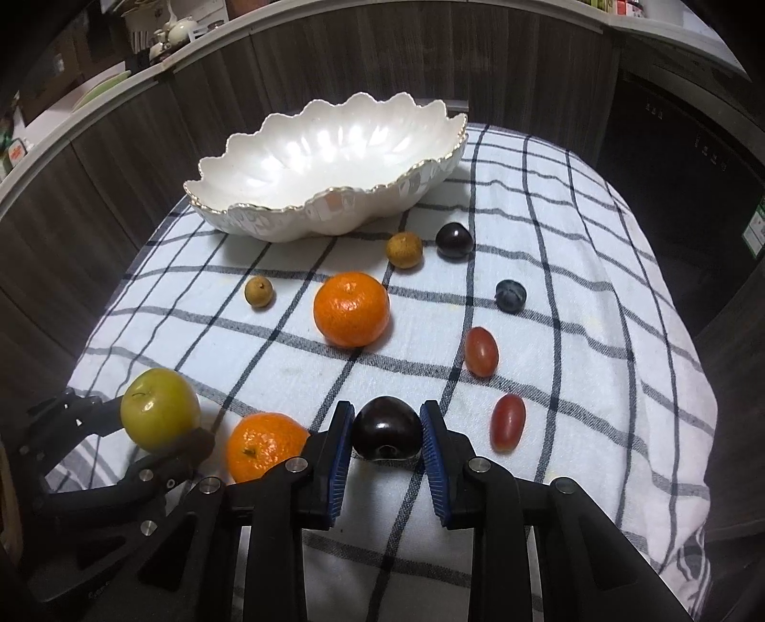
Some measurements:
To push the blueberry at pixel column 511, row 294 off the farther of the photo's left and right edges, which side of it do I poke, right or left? right
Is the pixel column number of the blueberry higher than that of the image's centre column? yes
